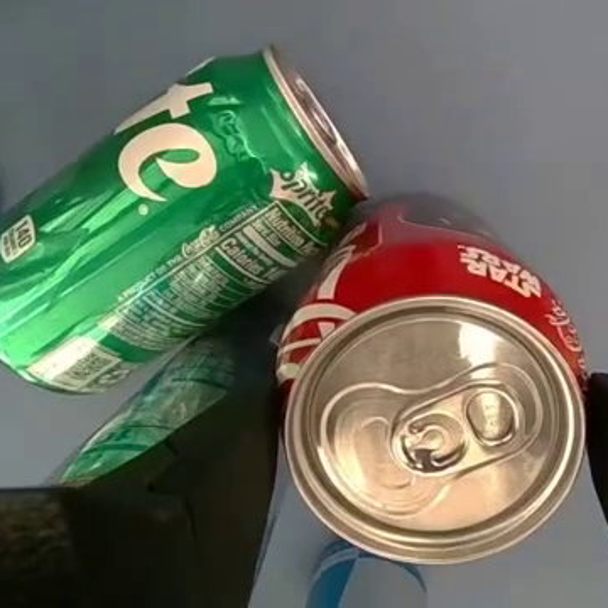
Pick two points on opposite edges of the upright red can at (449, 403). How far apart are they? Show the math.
True size ~ 5.8 cm
Edge pixels: (298, 308), (572, 481)
Apparent size = sqrt((572 - 298)**2 + (481 - 308)**2) = 324 px
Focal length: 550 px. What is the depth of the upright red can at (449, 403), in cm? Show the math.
Depth = focal length * true size / apparent size = 550 * 5.8 / 324 = 9.8 cm
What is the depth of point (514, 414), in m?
0.094
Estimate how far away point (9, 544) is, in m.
0.038
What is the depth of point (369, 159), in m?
0.189
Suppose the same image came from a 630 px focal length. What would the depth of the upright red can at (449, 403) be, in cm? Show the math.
Depth = focal length * true size / apparent size = 630 * 5.8 / 324 = 11.3 cm
